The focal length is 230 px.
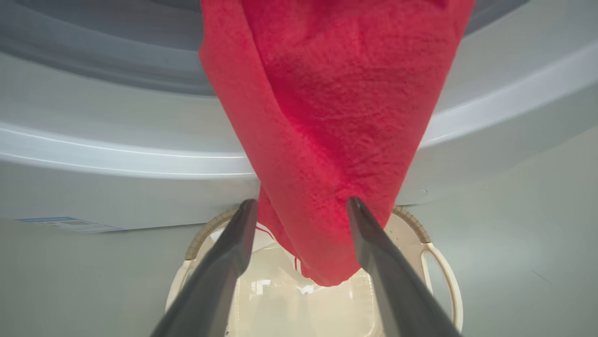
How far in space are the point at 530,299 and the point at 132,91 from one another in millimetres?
648

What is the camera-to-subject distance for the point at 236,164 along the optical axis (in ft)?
0.552

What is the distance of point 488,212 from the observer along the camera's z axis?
0.463 m

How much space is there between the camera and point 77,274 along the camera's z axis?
0.310 metres

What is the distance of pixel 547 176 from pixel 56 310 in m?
0.991

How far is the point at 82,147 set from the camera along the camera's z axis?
13.6 centimetres

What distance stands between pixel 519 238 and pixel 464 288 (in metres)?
0.186

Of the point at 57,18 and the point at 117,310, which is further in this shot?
the point at 117,310

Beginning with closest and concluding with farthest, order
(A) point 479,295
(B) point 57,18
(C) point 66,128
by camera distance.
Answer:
(B) point 57,18 → (C) point 66,128 → (A) point 479,295

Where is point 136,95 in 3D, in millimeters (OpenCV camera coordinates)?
(-82, -43, 110)

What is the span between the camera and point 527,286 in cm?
41.3

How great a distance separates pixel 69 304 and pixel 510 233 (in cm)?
77.2

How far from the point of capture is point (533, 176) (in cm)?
52.2

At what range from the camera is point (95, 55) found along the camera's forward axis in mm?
91

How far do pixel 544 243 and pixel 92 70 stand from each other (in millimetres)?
727

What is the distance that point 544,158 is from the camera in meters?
0.550

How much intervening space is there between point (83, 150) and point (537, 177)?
0.806 metres

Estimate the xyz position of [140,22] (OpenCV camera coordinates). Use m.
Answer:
(-0.067, -0.067, 0.090)

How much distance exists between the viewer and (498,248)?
0.434m

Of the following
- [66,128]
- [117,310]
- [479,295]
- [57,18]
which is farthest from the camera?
[479,295]

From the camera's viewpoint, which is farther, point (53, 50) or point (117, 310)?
point (117, 310)

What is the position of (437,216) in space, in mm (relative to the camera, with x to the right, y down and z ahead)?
(266, 67, 439)
